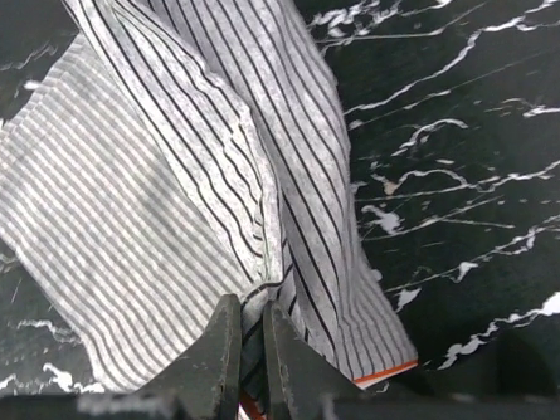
Tell me the distance from the viewpoint to the spot at column 544, row 198. Tell me briefly.
0.260 m.
What's the distance between the spot at column 195, row 255 and the spot at column 452, row 298? Tell me briefly.
0.140 m or so.
What's the camera's distance to the spot at column 452, row 298? Tell me briefly.
It's about 0.260 m away.
